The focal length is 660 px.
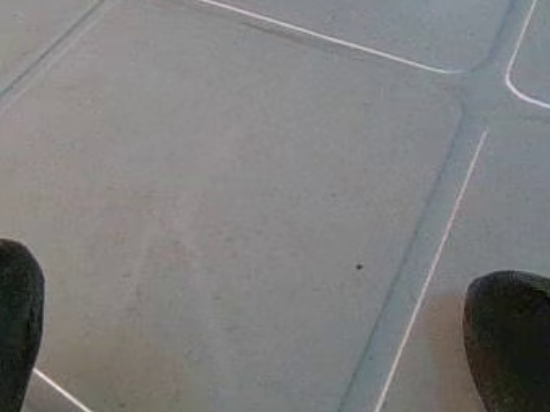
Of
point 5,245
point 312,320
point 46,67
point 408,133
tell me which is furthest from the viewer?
point 46,67

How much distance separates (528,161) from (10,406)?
103 mm

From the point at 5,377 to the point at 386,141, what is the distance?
0.088 metres

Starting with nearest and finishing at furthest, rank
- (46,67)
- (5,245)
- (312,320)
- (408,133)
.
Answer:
(5,245) → (312,320) → (408,133) → (46,67)

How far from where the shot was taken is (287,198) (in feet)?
0.424

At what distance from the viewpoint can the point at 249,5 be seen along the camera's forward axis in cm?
17.8

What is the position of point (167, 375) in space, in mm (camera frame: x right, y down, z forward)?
(-18, 28, 105)

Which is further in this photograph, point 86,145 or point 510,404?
point 86,145

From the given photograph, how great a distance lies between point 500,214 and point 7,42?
13.6 centimetres

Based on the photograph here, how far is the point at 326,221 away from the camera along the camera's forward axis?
4.90 inches

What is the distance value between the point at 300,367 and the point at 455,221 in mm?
40

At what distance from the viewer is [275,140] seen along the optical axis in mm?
141

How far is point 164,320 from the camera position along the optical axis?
0.368 ft

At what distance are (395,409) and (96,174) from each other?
7.8 centimetres

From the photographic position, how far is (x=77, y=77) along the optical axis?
0.163 metres

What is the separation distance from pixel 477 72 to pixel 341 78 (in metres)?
0.030

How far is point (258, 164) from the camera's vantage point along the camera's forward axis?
0.136 meters

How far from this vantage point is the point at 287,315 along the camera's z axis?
11.1 centimetres

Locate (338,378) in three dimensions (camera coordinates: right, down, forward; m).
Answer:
(0.010, 0.027, 0.103)

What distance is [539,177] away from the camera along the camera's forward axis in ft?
0.421

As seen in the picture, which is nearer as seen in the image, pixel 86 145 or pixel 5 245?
pixel 5 245

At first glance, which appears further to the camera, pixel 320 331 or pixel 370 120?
pixel 370 120

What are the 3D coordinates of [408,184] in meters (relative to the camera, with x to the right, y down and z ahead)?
(0.025, -0.004, 0.130)
